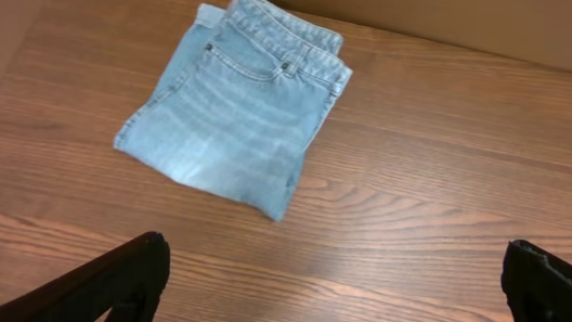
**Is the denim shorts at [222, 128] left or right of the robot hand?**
left

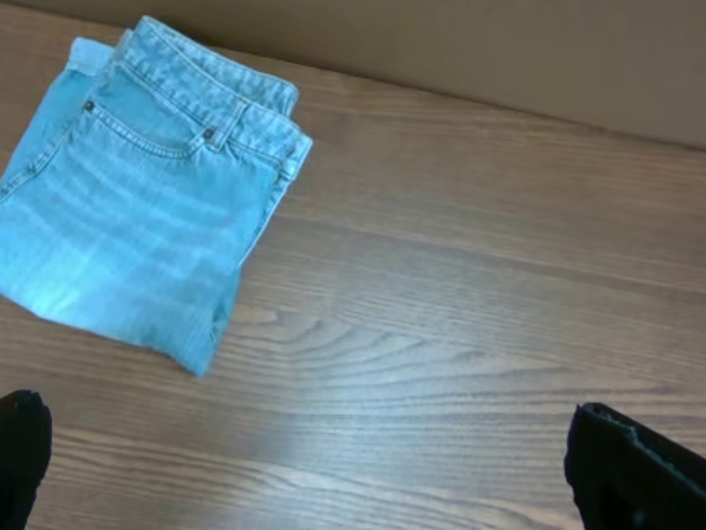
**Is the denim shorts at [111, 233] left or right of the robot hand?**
left

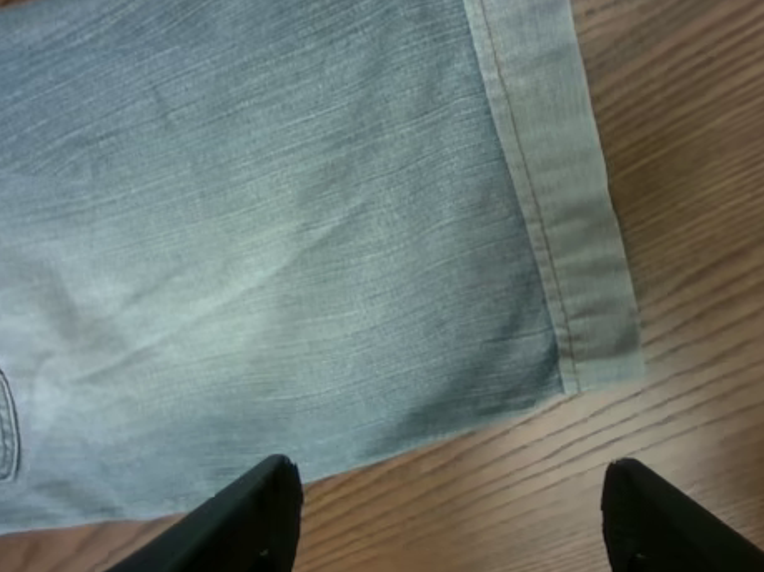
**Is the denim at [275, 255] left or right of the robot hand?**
left

